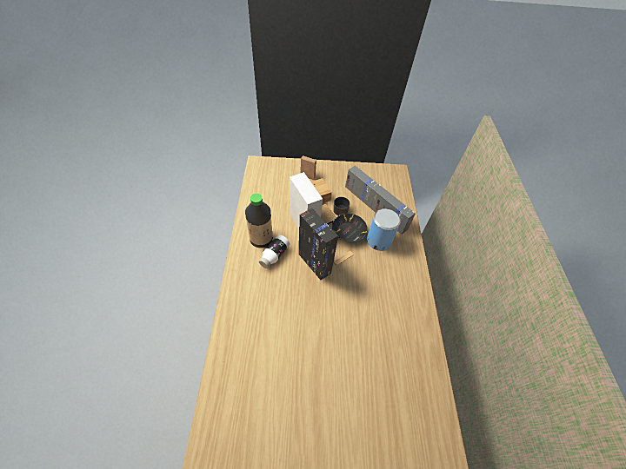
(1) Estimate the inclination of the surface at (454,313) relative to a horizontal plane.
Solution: 90 degrees
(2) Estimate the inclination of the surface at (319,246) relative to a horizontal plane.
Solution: 90 degrees
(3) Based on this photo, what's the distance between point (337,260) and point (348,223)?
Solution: 13.9 centimeters
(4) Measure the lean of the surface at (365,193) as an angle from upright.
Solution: 0 degrees
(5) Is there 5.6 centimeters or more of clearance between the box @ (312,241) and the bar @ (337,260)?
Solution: no
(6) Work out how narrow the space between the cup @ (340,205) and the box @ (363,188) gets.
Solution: 5.7 centimeters
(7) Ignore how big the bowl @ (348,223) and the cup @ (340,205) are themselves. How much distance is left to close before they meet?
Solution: 1.4 centimeters
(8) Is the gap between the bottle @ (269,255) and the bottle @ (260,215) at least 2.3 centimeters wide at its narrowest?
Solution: no
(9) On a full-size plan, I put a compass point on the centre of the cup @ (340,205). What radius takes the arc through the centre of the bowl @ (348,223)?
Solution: 9.1 centimeters
